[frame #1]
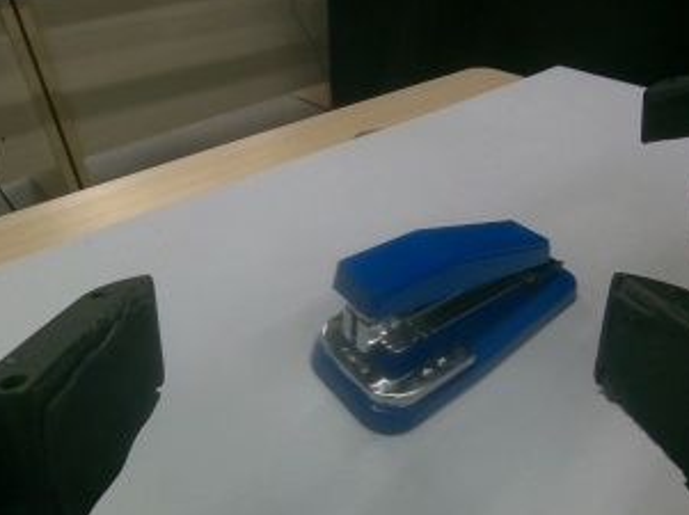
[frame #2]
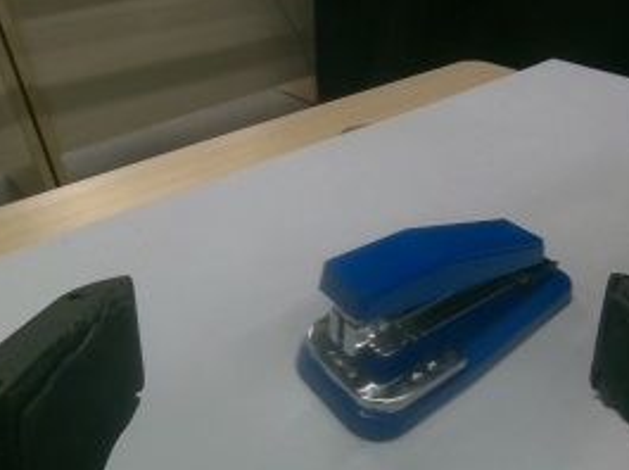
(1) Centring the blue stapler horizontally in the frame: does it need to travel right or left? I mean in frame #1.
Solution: left
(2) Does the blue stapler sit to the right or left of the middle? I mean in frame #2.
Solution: right
